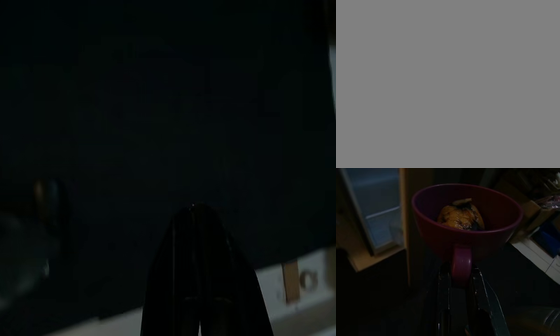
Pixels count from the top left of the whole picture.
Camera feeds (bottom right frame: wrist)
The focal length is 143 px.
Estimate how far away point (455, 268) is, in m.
0.08
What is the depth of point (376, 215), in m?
0.68
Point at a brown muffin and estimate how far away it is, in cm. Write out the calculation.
Pixel: (460, 215)
Endpoints: (439, 214), (480, 214)
Apparent size = 480 - 439 = 41 px
Real size ≈ 4.4 cm
Distance = focal length × real size / apparent size = 143 × 4.4 / 41 = 15.3 cm
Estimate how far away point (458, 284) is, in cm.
8.7
